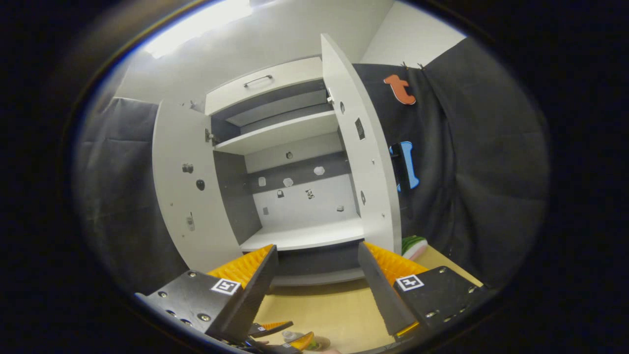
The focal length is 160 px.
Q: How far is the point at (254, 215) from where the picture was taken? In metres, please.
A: 0.751 metres
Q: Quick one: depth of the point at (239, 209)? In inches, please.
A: 24.1 inches
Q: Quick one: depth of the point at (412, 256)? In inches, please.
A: 23.7 inches
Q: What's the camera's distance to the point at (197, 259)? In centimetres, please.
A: 28.8 centimetres
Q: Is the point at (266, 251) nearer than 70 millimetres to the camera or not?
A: No
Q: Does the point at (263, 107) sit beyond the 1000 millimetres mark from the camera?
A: No
